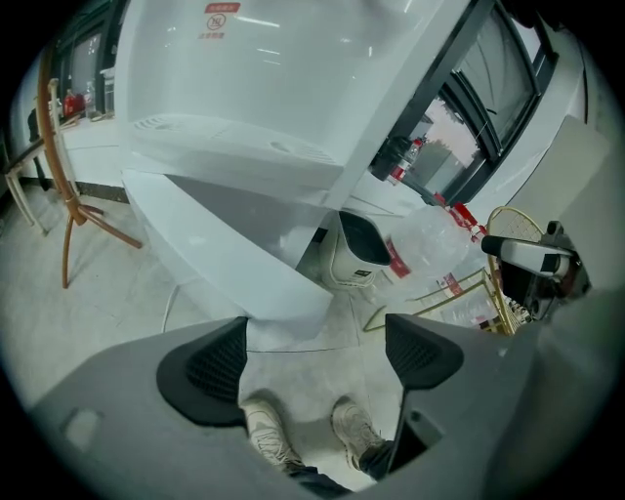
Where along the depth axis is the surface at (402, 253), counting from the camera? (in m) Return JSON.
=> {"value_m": 0.476}
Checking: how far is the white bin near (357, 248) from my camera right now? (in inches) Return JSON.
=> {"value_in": 23.3}
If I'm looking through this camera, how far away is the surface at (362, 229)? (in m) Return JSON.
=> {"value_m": 0.650}
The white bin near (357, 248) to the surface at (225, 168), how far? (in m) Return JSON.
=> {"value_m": 0.552}
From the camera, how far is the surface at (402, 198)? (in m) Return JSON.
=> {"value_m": 0.581}
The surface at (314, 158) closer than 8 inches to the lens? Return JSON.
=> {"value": true}
